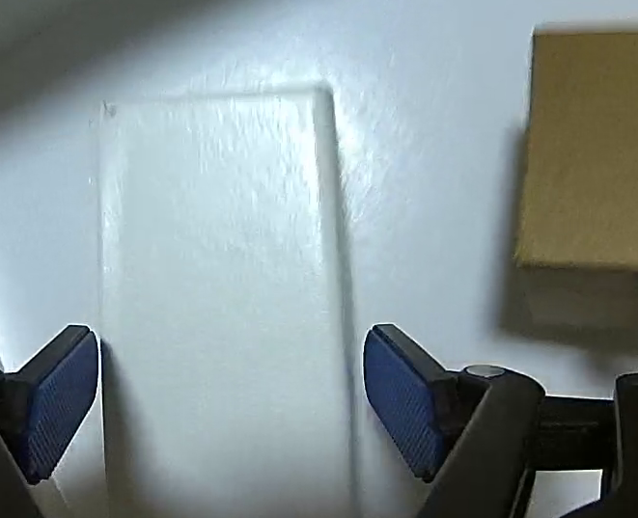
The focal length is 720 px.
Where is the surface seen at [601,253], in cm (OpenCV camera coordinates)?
(5.4, 0.0, 13.0)

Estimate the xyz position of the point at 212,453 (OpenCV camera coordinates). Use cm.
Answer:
(-2.3, 4.4, 15.7)

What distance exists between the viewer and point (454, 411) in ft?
0.36

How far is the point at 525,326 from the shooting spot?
192mm

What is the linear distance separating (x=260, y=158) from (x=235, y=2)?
62mm

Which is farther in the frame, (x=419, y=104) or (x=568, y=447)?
(x=419, y=104)

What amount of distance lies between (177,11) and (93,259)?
7.7 centimetres

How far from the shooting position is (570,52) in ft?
0.47

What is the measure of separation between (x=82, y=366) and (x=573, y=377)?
12.9cm

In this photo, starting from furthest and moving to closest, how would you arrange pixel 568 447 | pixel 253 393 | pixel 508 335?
pixel 508 335
pixel 253 393
pixel 568 447

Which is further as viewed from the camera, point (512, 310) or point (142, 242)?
point (512, 310)

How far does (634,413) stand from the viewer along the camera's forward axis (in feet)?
0.29

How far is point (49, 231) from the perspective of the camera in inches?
7.57

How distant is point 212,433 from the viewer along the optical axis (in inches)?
6.22

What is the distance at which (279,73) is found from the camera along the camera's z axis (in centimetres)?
20.0

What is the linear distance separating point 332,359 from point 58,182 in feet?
0.31

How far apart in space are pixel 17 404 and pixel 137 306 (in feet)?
0.21

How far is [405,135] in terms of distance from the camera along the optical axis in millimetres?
198

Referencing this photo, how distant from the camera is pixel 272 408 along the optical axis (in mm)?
159

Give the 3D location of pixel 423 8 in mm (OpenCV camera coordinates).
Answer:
(32, -73, 202)

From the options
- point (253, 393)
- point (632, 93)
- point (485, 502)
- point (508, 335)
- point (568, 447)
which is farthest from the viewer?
point (508, 335)

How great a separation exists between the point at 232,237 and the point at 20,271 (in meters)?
0.07

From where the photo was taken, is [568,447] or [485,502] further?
[568,447]
